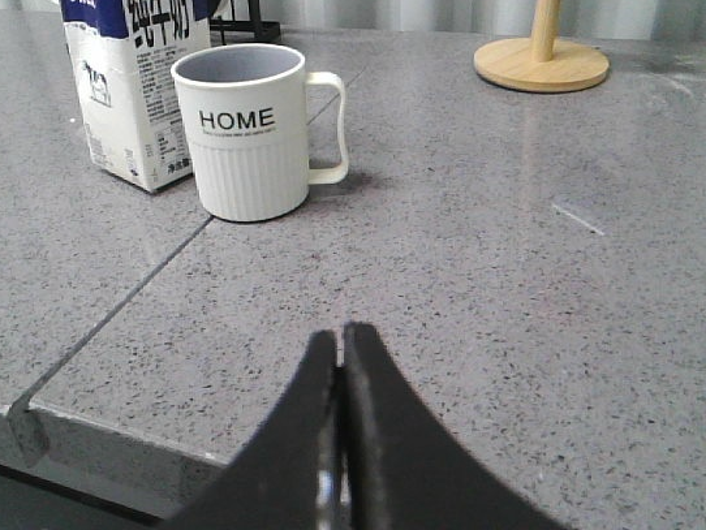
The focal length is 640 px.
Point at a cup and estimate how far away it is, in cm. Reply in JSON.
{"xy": [253, 133], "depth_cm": 38.4}
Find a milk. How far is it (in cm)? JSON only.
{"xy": [134, 50], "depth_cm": 40.2}
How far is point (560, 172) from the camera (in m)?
0.459
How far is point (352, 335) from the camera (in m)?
0.108
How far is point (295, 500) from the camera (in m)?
0.064
